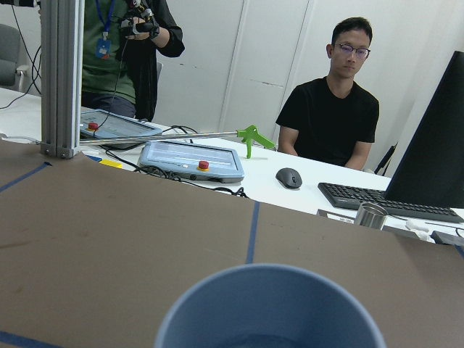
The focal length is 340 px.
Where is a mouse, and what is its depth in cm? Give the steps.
Pixel: (288, 177)
Edges: (280, 168), (299, 187)
Span in the image = sqrt((299 - 280)**2 + (187 - 168)**2) = 27 px
Actual span ~ 8.8 cm
Distance = focal length * actual span / span in the image = 340 * 8.8 / 27 = 110.8 cm
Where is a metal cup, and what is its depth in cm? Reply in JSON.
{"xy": [371, 215], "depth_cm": 68.7}
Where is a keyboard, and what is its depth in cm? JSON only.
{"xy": [342, 196], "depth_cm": 100.0}
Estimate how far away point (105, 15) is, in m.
1.464
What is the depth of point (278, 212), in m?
0.642
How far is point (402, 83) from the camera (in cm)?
234.3
